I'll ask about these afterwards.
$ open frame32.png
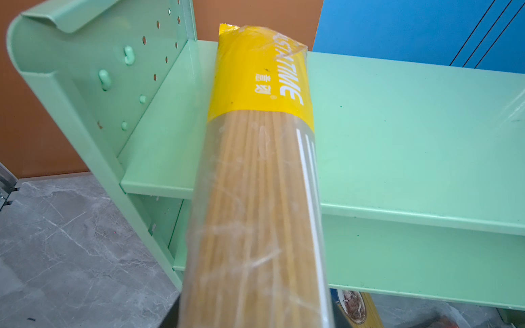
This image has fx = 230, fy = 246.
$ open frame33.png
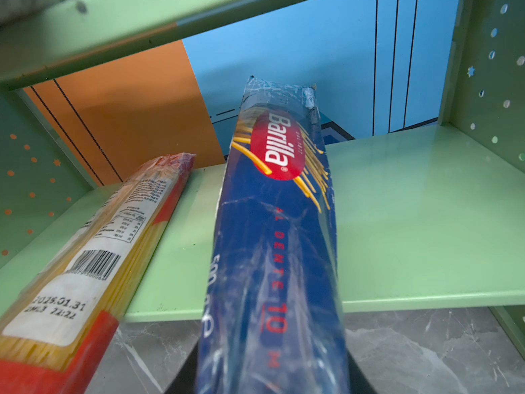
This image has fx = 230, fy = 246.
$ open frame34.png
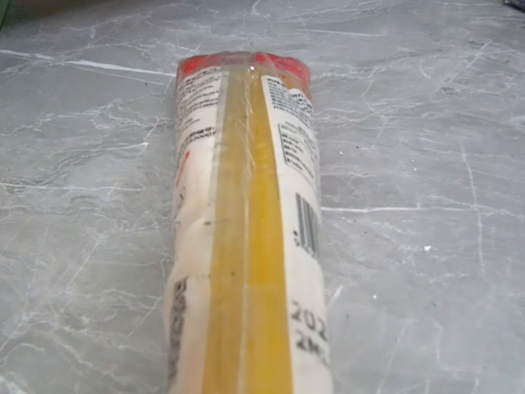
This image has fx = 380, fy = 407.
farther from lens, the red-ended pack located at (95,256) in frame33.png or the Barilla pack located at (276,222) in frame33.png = The red-ended pack
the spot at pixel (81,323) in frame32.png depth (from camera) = 32.0 centimetres
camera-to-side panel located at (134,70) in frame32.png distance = 16.0 centimetres
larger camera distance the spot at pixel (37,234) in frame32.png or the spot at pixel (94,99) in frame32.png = The spot at pixel (37,234) in frame32.png
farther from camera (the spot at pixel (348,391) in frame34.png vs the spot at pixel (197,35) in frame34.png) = The spot at pixel (197,35) in frame34.png
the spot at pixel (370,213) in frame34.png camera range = 20.3 centimetres
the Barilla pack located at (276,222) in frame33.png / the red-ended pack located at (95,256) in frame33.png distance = 15.3 centimetres
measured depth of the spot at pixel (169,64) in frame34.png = 29.8 centimetres
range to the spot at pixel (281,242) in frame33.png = 8.2 centimetres
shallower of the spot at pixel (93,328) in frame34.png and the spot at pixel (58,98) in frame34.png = The spot at pixel (93,328) in frame34.png
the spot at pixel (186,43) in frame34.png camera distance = 31.2 centimetres
